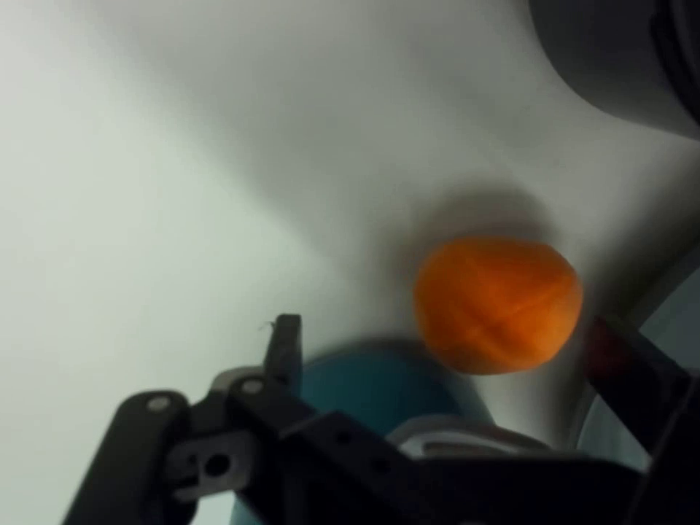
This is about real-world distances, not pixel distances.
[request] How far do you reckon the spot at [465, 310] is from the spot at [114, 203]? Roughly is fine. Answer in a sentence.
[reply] The direct distance between the spot at [465, 310] and the spot at [114, 203] works out to 14 centimeters.
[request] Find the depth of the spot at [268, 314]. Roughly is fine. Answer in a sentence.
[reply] The camera's distance to the spot at [268, 314] comes out to 23 centimeters.
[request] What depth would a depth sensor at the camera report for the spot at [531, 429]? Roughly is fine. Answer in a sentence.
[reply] Seen from the camera, the spot at [531, 429] lies at a depth of 26 centimeters.
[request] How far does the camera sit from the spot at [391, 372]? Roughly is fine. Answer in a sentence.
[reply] As far as I can tell, the spot at [391, 372] is 22 centimeters from the camera.
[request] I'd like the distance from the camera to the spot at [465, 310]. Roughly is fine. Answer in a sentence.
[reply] The range from the camera to the spot at [465, 310] is 19 centimeters.
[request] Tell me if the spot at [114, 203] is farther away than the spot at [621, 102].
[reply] Yep.
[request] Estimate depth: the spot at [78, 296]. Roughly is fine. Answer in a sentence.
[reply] The depth of the spot at [78, 296] is 22 centimeters.
